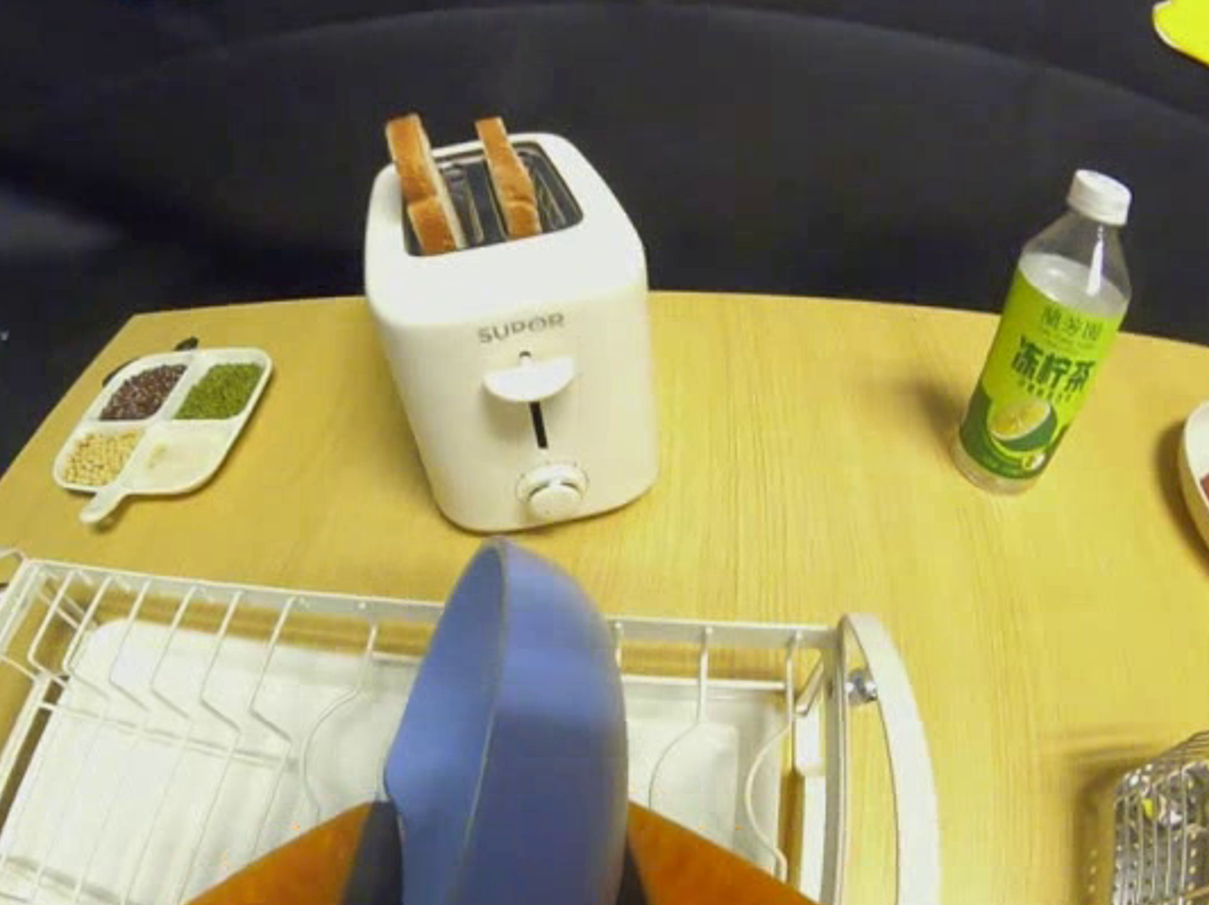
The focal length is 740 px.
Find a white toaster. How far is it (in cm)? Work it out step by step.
Location: (516, 323)
Opposite edges: (386, 354), (645, 309)
Span in the image = sqrt((645 - 386)^2 + (354 - 309)^2) = 263 px
Physical span ≈ 11.2 cm
Depth = focal length * physical span / span in the image = 740 * 11.2 / 263 = 31.5 cm
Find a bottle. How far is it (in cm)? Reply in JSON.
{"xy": [1060, 318], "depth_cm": 27.1}
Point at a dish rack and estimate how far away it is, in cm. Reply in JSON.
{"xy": [164, 726], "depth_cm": 34.4}
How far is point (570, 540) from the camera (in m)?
0.403
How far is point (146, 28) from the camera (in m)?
0.400
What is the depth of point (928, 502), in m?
0.379
